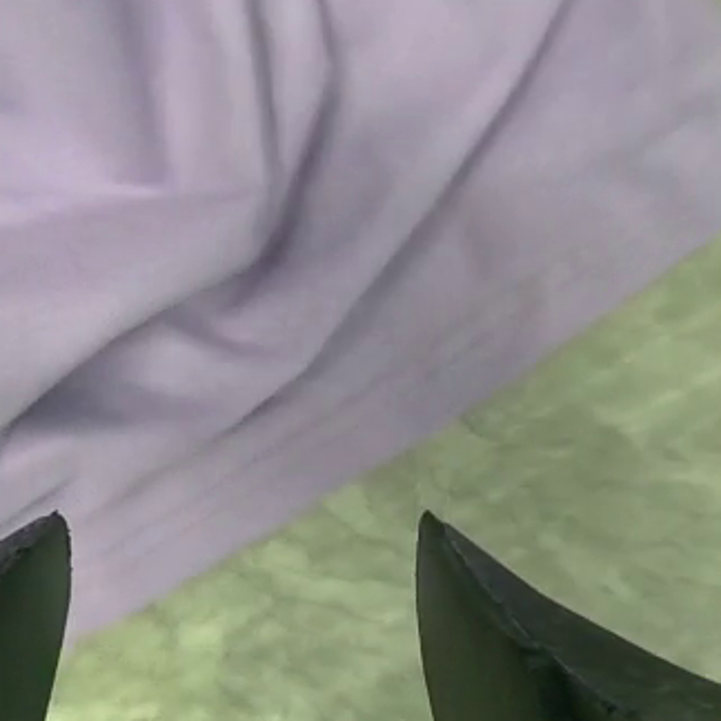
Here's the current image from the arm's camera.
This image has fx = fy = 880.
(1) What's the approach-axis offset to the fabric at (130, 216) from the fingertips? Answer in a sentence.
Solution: For the fingertips to be even with the fabric, the arm must advance 8.3 centimetres.
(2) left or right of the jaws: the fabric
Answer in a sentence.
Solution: With respect to the fingers, the fabric is located on the left.
